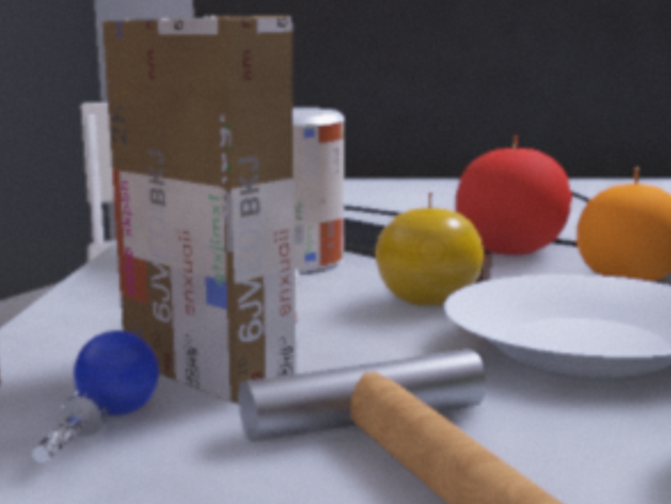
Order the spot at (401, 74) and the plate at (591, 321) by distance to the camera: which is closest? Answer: The plate at (591, 321) sits closer.
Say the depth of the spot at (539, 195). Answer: Roughly 72.8 centimeters from the viewpoint.
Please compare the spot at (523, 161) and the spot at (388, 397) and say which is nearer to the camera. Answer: The spot at (388, 397) is closest.
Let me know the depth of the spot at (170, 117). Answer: I'd estimate 47.3 centimeters.
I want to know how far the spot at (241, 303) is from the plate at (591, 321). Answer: Close to 22.8 centimeters.
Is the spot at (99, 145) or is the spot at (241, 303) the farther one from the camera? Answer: The spot at (99, 145) is the farther one.
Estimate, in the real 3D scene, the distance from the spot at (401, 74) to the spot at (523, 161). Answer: Around 44.3 centimeters, point to point.
